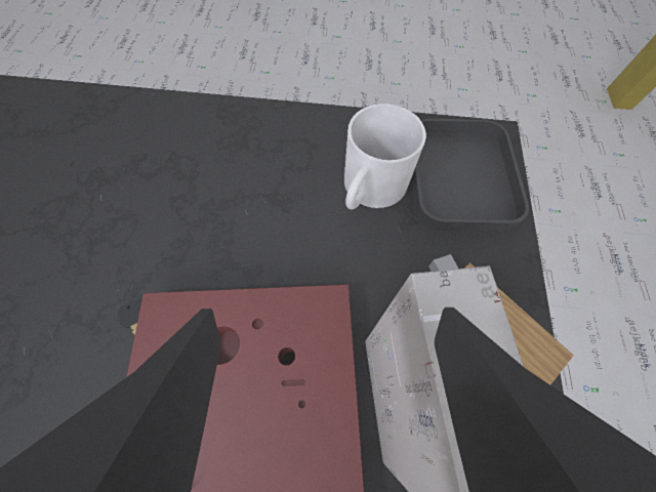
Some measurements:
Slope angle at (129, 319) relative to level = 0 deg
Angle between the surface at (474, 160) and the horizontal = 0 deg
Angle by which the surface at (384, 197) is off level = 90 deg
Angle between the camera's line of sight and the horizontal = 65 deg
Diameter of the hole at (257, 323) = 11 mm
